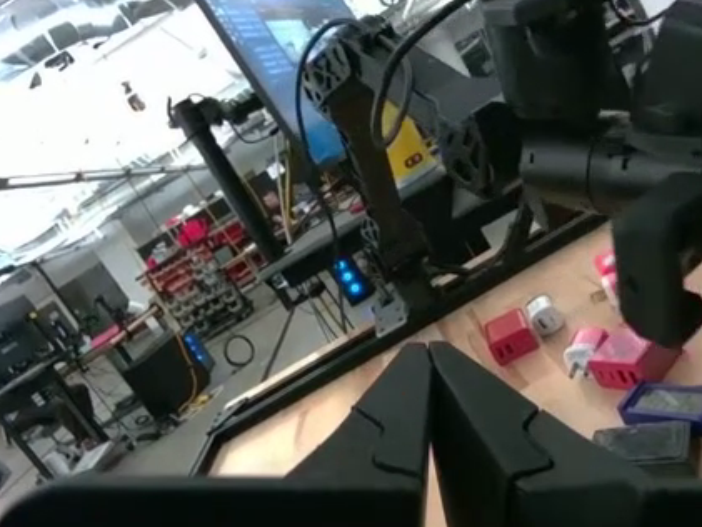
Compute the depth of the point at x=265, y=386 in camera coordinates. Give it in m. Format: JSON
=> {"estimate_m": 0.89}
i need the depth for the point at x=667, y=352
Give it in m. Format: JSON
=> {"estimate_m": 0.39}
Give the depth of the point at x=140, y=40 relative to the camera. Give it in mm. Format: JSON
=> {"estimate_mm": 4732}
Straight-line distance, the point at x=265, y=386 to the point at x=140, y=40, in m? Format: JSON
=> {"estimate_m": 4.69}
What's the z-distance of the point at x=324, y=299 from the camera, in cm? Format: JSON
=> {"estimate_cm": 135}
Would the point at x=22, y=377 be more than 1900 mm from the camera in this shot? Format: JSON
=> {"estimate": true}
